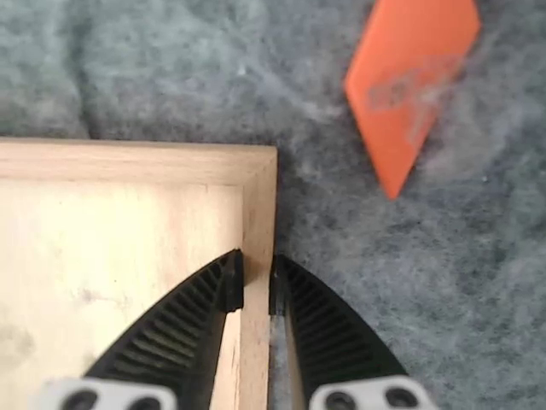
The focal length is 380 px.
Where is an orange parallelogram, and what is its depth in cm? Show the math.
Location: (413, 73)
Edge pixels: (352, 60), (440, 103)
Span in the image = sqrt((440 - 352)^2 + (103 - 60)^2) = 98 px
Actual span: about 2.6 cm
Distance = focal length * actual span / span in the image = 380 * 2.6 / 98 = 10.1 cm
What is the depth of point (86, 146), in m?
0.10
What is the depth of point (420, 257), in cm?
12.3
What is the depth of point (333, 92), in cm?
10.7
